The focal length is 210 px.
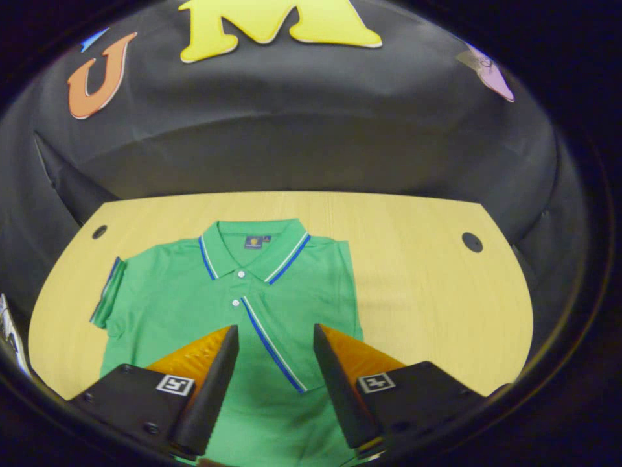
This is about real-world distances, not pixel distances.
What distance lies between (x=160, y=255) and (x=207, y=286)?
0.413 ft

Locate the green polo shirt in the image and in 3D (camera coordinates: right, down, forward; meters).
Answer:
[219,311], at (-0.112, 0.114, 0.230)

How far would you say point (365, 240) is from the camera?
33.8 centimetres

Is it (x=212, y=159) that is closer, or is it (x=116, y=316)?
(x=116, y=316)

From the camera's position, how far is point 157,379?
0.161 feet

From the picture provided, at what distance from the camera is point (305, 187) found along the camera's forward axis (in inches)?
17.22

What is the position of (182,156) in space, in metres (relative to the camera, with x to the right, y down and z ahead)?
(-0.263, -0.191, 0.353)

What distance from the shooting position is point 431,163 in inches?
14.48

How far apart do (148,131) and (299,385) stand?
55.8cm

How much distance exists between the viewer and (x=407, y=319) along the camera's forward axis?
0.756 ft

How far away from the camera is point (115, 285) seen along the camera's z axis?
220mm

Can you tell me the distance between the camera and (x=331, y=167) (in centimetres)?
39.4

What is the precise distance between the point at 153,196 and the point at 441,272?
67.1 cm

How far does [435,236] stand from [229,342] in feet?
1.250

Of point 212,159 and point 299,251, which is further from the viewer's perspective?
point 212,159

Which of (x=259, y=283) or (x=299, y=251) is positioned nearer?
(x=259, y=283)

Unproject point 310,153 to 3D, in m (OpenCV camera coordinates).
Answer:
(0.003, -0.170, 0.368)

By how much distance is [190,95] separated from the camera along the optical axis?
25.3cm

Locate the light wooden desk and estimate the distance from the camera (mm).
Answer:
(426, 285), 269 mm
